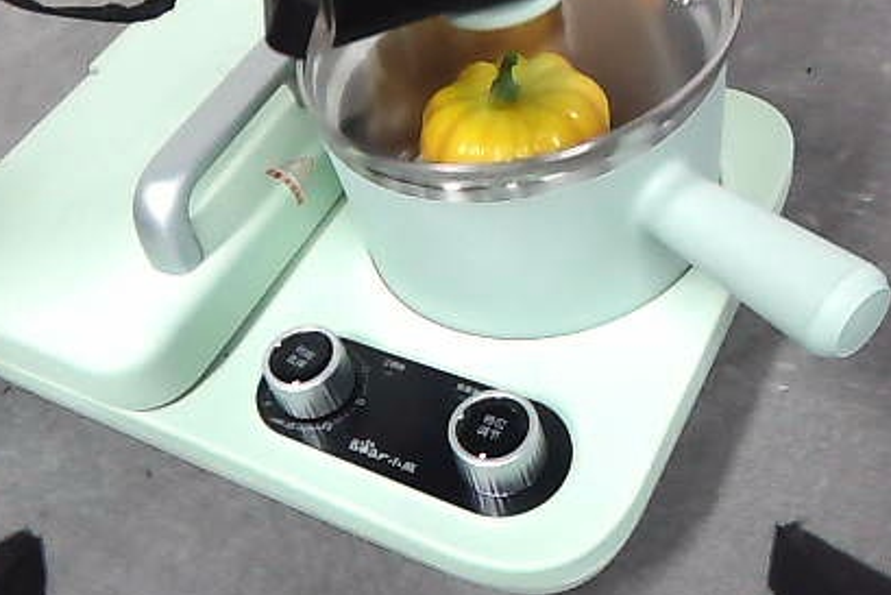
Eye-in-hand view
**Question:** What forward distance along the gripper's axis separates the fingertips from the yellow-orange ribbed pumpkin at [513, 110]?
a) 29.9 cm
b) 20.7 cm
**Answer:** a)

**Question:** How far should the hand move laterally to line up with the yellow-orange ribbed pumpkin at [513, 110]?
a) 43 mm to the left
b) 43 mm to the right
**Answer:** b)

